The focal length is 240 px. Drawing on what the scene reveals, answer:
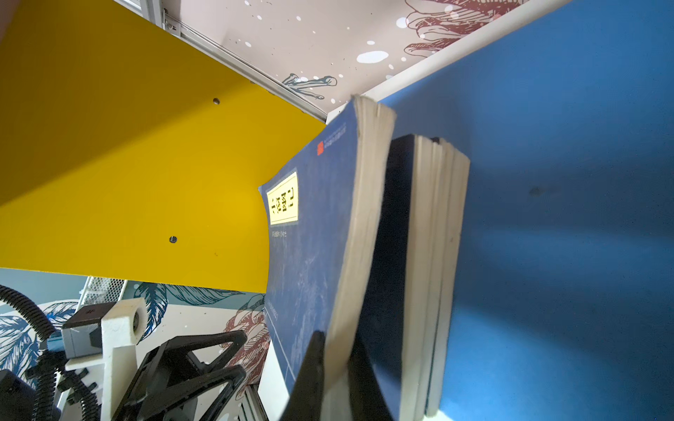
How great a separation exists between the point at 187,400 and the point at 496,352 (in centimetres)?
24.4

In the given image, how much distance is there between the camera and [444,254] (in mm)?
121

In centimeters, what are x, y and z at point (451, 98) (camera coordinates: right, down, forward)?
(7.8, -6.9, 16.0)

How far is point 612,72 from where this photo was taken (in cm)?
9.8

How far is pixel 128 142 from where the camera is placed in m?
0.19

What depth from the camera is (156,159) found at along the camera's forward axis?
0.666ft

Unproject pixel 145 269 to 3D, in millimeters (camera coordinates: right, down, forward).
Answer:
(-160, 49, 199)

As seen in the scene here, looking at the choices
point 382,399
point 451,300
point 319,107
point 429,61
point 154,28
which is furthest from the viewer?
point 319,107

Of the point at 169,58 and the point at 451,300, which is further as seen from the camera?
the point at 169,58

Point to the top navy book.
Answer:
(314, 237)

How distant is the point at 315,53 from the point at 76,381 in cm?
55.4

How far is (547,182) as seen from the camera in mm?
107

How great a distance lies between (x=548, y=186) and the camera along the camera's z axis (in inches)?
4.18

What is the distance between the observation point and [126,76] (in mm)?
193

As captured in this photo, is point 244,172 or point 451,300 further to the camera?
point 244,172

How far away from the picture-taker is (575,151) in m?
0.10

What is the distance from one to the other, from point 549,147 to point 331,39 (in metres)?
0.45

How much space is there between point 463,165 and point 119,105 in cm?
25.9
